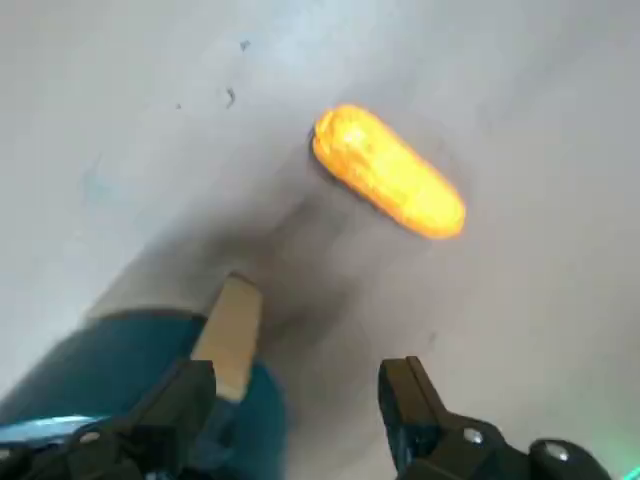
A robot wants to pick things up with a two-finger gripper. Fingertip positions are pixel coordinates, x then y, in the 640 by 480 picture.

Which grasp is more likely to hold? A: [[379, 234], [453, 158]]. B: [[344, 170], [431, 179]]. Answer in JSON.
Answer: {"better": "A", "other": "too_narrow"}

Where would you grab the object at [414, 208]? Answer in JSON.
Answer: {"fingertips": [[359, 210], [419, 138]]}

